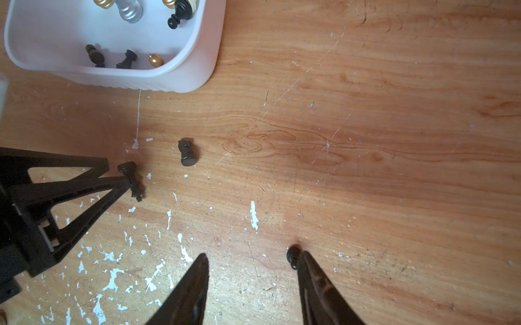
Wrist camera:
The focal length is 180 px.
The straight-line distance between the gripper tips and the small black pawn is 10 cm.
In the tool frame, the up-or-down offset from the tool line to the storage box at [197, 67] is 8 cm up.
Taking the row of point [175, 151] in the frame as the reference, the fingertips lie below it.
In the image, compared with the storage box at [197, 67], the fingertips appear lower.
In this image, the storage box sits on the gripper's left.
